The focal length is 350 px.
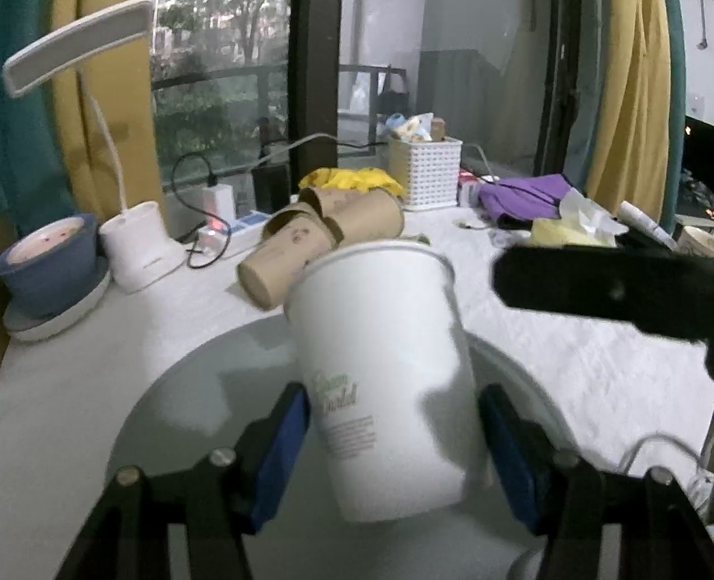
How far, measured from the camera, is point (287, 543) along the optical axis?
0.146 meters

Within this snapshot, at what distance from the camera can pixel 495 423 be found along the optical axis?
91 millimetres

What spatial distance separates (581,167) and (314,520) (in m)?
1.430

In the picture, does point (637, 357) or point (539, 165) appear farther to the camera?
point (539, 165)

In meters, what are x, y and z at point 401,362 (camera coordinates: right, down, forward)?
(0.012, 0.020, 0.093)

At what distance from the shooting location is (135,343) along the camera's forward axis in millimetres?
291

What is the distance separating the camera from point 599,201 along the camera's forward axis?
95.2 cm

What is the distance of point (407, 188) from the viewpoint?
55.5cm

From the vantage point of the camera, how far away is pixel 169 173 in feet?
1.891

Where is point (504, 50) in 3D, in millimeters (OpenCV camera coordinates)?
(435, -761, 814)

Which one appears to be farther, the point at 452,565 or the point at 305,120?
the point at 305,120

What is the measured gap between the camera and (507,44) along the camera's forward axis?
31.74 inches

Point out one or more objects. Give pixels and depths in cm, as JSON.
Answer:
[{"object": "round grey mat", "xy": [215, 408], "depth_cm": 22.8}, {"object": "white paper cup", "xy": [389, 380], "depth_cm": 9.1}]

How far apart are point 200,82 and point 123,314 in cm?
46.4

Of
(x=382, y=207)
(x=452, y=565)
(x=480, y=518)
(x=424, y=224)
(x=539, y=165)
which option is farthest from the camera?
(x=539, y=165)

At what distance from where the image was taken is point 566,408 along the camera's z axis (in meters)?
0.221

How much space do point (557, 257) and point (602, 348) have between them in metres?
0.282

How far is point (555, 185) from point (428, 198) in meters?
0.271
